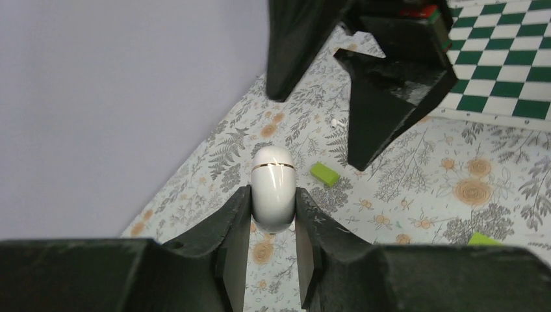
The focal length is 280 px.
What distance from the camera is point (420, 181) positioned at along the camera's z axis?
422 millimetres

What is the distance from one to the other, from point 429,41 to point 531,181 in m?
0.33

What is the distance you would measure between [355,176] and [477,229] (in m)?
0.18

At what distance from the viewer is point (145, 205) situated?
698 mm

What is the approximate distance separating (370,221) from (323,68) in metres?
0.43

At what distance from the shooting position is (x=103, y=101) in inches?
22.24

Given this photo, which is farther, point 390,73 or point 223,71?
point 223,71

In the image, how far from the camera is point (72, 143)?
21.70 inches

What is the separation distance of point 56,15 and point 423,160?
66.2cm

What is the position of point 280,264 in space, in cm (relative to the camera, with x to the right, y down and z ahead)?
(0.6, 16.8, 44.4)

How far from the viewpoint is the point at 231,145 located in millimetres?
682

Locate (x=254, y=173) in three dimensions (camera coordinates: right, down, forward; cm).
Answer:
(-1.1, 0.7, 13.7)

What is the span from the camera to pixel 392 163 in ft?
1.51

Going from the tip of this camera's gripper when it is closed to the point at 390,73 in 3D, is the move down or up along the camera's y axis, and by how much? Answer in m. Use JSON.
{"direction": "up", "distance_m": 0.075}

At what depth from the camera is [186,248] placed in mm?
70

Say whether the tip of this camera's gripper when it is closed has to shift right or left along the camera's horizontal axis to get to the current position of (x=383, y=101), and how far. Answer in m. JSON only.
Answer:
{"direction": "right", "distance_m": 0.071}

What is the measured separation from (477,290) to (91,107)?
665 mm

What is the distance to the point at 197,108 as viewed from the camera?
2.348 ft

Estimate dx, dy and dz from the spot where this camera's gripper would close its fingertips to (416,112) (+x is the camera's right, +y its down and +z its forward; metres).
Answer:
(0.085, -0.046, 0.017)

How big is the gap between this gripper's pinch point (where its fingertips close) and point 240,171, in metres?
0.47

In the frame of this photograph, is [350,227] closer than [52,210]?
Yes

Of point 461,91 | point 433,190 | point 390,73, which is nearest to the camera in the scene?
point 390,73

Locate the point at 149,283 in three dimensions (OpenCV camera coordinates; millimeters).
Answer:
(-16, 16, 36)

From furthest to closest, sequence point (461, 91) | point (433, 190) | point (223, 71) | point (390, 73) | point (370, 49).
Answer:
point (223, 71) > point (370, 49) > point (461, 91) > point (433, 190) > point (390, 73)

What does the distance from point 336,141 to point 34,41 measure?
556 mm

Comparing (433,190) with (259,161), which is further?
(433,190)

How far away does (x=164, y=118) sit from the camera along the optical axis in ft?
2.17
